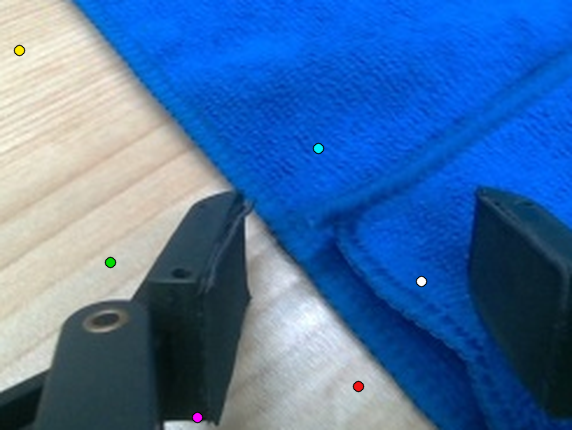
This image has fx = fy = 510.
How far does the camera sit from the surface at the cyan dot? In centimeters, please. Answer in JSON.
{"answer_cm": 10.9}
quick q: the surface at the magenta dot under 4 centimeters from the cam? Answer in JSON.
{"answer": false}
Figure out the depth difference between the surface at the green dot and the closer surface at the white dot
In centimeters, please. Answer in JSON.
{"answer_cm": 2.1}
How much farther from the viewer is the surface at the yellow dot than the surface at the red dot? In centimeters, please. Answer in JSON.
{"answer_cm": 4.2}
